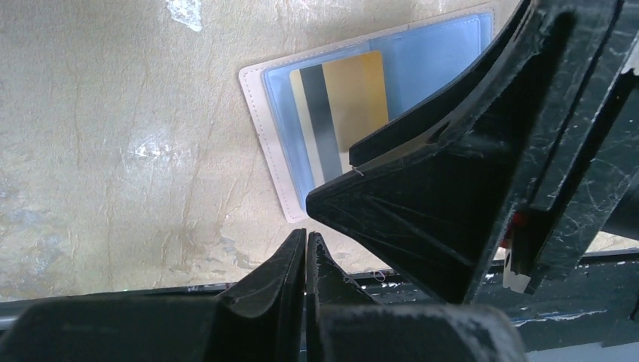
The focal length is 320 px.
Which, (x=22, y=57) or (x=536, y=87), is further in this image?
(x=22, y=57)

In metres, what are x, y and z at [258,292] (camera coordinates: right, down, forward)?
(-0.016, 0.026, 0.077)

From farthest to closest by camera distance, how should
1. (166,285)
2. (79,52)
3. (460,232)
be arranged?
(166,285) → (79,52) → (460,232)

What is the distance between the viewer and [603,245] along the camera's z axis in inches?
12.37

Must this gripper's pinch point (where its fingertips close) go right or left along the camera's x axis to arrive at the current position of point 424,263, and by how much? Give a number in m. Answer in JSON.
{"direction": "right", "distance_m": 0.047}

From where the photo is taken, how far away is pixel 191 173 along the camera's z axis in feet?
0.655

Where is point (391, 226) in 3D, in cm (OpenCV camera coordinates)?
(2.7, 1.7, 13.0)

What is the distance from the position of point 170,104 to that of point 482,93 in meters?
0.162

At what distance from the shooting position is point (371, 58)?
0.628ft

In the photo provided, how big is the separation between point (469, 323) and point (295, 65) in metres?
0.177

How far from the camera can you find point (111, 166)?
0.617 feet

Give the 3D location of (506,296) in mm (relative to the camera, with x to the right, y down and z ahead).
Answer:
(176, 109, 310)

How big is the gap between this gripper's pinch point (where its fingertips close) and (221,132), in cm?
8.9

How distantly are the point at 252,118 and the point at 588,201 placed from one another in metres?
0.162

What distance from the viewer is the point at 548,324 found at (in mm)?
341

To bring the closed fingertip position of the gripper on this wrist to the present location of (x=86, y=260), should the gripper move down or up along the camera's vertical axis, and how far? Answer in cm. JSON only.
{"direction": "down", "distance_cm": 2.6}

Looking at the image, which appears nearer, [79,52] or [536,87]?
[536,87]

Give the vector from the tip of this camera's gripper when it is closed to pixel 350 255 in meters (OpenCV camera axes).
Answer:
(0.028, 0.032, 0.106)

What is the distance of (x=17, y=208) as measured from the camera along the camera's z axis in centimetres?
18.8

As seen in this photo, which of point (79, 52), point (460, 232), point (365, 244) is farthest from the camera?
point (79, 52)

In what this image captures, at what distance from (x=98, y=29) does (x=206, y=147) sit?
77 millimetres

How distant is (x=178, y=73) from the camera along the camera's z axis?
0.574 ft

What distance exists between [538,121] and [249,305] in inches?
3.04

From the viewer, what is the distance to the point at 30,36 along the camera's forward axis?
15.5 cm

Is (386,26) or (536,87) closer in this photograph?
(536,87)

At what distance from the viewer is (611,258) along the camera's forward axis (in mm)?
323

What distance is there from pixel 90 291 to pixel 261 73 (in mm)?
189
